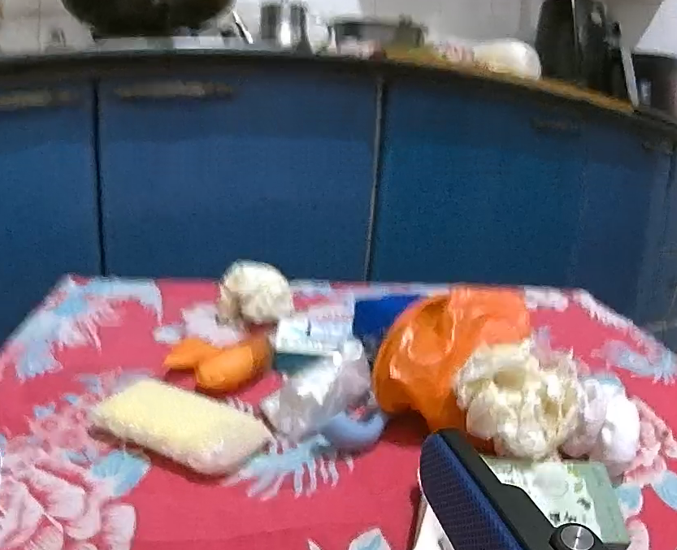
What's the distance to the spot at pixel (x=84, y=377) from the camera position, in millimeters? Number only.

291

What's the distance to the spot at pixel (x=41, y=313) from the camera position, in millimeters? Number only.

366

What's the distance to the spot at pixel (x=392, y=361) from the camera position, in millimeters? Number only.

264

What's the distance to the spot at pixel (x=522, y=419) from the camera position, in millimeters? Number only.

221

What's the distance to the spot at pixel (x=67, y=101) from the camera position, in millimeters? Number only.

496

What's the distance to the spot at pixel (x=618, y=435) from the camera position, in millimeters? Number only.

239

